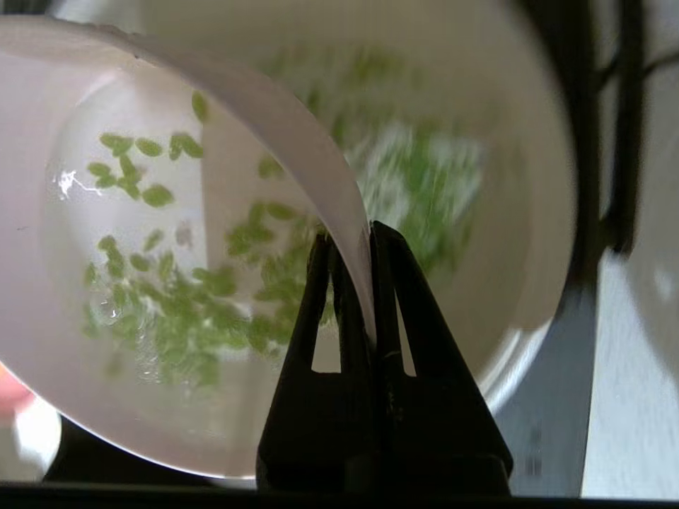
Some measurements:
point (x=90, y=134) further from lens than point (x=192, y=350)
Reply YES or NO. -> NO
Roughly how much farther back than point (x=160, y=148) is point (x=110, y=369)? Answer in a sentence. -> Relative to the camera, point (x=110, y=369) is deeper than point (x=160, y=148) by 24 millimeters.
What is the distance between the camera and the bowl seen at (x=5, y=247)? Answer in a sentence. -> The camera is separated from the bowl seen at (x=5, y=247) by 163 millimeters.
